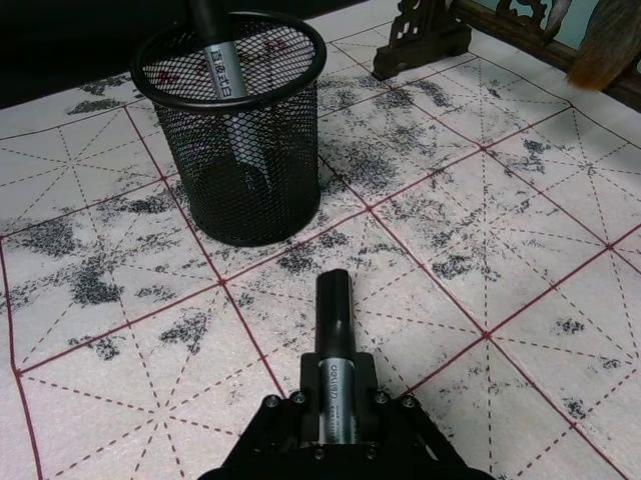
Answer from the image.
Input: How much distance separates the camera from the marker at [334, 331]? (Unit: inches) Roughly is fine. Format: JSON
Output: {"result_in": 6}
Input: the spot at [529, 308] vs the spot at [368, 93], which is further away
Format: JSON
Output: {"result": "spot at [368, 93]"}
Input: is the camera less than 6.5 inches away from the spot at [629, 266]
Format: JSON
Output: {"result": false}
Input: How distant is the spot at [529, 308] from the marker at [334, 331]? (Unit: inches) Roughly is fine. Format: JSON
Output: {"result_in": 4}
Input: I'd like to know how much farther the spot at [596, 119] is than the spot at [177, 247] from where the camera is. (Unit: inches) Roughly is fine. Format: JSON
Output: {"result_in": 3}
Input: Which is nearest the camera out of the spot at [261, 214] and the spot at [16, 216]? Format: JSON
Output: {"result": "spot at [261, 214]"}
